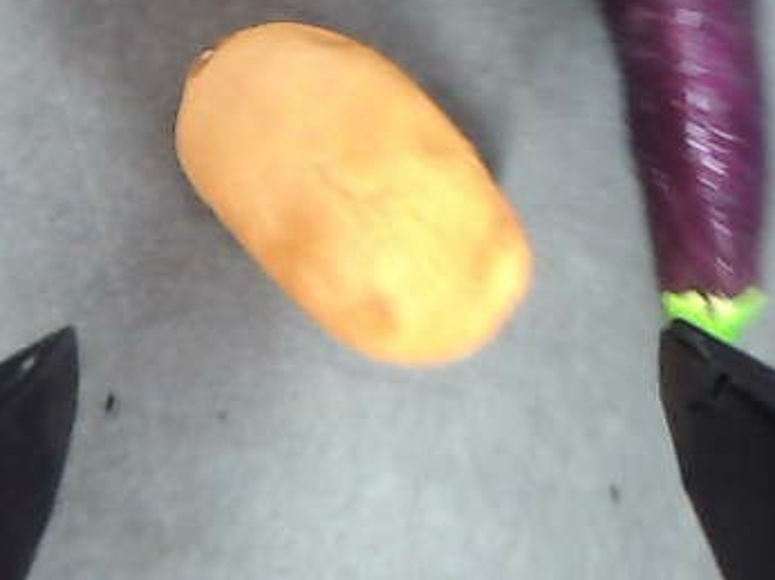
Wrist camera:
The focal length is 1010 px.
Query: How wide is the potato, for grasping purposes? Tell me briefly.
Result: roughly 5.5 centimeters
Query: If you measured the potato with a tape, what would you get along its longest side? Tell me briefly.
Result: close to 9.6 centimeters
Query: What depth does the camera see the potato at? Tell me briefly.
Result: About 21.8 centimeters.
